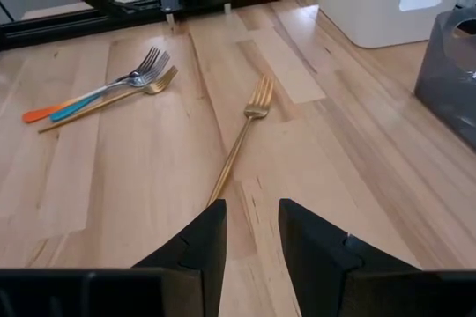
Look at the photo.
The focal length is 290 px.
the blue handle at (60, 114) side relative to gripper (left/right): left
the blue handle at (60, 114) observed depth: 35 centimeters
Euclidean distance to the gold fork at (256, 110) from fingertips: 23 centimeters
